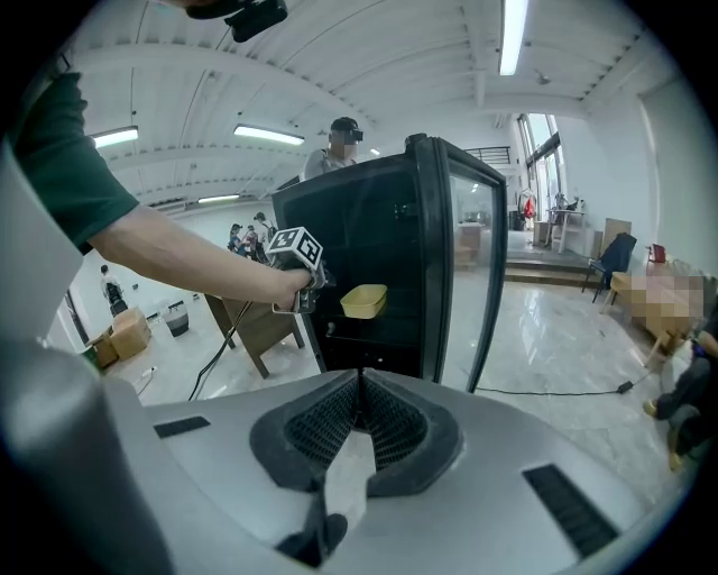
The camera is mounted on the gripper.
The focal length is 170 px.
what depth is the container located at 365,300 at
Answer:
Approximately 548 mm.
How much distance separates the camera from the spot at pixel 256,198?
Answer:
About 4721 mm from the camera.
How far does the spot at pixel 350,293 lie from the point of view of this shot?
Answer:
The spot at pixel 350,293 sits about 563 mm away.
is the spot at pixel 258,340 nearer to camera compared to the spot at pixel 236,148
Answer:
Yes.
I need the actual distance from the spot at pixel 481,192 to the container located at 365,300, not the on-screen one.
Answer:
My estimate is 448 mm.
